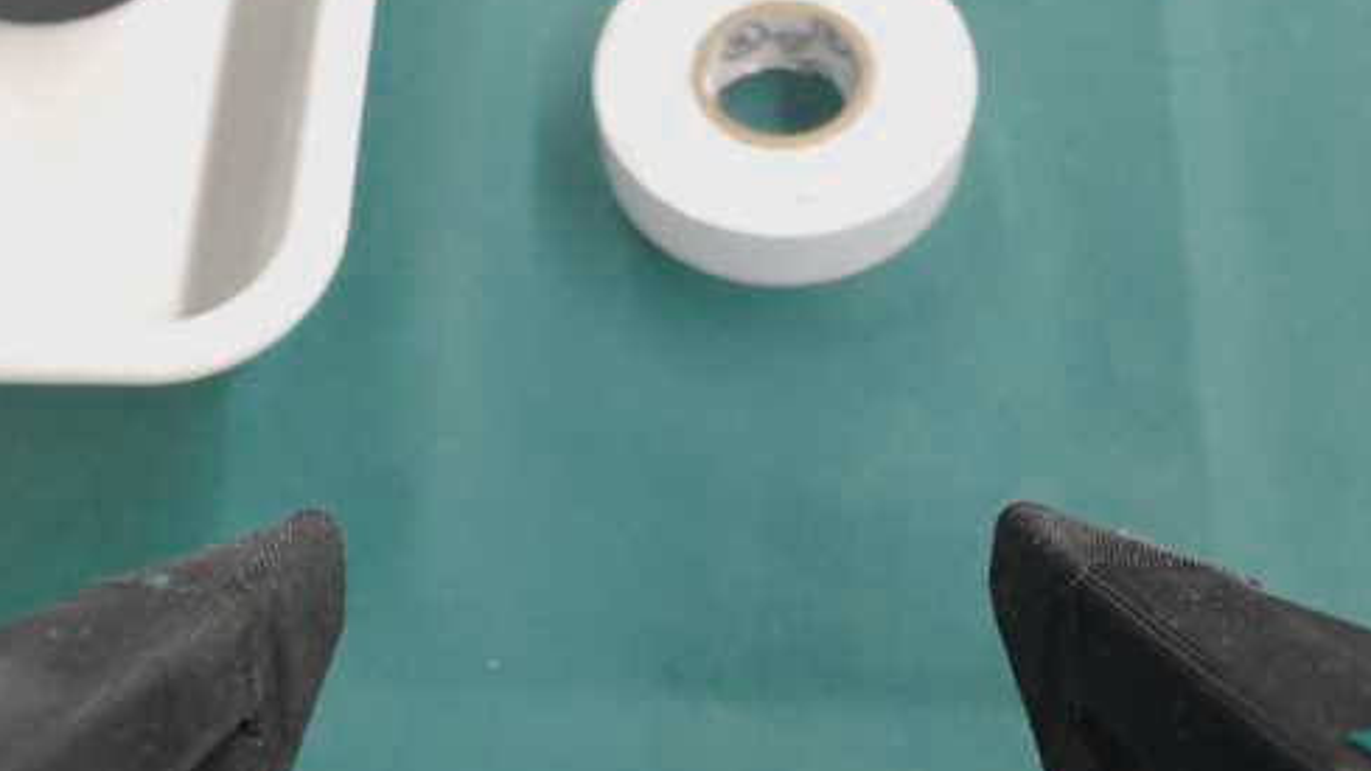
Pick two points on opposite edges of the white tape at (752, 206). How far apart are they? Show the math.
Physical size ~ 7.4 cm
Opposite edges: (595, 106), (974, 106)
Apparent size = 974 - 595 = 379 px
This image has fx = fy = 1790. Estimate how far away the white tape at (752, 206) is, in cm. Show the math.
Distance = focal length * physical size / apparent size = 1790 * 7.4 / 379 = 34.9 cm
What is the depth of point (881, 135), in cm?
34.7
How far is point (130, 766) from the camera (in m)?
0.118
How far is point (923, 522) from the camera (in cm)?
33.4
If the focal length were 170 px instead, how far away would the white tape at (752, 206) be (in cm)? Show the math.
Distance = focal length * physical size / apparent size = 170 * 7.4 / 379 = 3.3 cm
